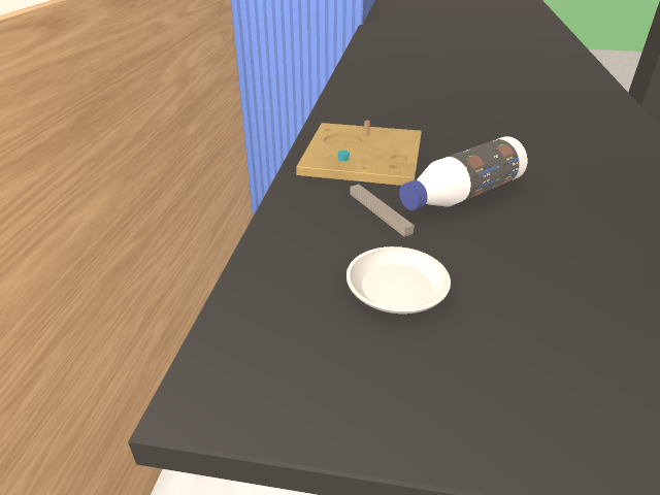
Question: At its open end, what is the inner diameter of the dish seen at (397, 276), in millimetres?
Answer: 85 mm

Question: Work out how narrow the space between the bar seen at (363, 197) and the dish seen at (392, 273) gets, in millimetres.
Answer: 39 mm

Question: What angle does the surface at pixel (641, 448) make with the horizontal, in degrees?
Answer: 0 degrees

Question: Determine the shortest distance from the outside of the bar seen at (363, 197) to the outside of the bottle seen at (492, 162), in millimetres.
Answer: 13 mm

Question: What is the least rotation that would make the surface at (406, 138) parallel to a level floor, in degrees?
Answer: 0 degrees

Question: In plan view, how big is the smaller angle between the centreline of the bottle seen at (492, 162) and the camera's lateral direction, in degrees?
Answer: 36 degrees

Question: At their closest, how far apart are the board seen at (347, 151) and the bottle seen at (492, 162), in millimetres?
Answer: 24 mm

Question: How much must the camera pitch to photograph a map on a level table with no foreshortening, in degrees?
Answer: 55 degrees

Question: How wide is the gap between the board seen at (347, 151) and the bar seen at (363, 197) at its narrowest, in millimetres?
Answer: 27 mm

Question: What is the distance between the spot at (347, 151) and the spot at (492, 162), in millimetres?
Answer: 181 mm

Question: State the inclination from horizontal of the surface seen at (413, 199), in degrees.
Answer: 90 degrees

